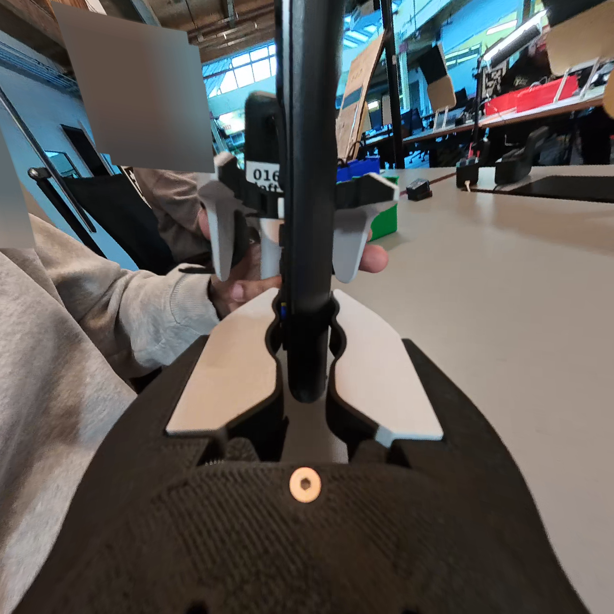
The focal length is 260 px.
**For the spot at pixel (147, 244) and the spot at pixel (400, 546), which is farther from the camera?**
the spot at pixel (147, 244)

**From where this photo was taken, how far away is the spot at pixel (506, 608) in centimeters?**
3.8 centimeters

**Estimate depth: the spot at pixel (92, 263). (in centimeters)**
32.0 centimeters

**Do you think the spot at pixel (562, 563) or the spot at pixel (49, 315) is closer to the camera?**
the spot at pixel (562, 563)

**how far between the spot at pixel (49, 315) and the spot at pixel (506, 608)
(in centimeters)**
32.0 centimeters

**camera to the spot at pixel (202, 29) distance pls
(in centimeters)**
433.4 centimeters

